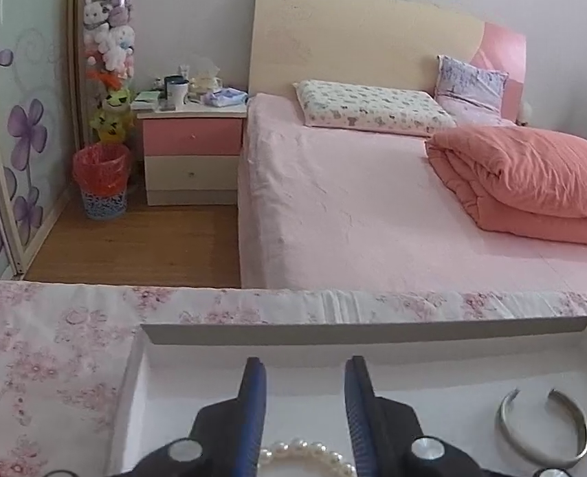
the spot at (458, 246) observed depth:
1006 mm
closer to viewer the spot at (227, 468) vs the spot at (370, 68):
The spot at (227, 468)
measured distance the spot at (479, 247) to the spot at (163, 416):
984 mm
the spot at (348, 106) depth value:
1637 mm
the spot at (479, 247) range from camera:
1018 mm
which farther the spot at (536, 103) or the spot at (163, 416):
The spot at (536, 103)
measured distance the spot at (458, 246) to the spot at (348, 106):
858 mm
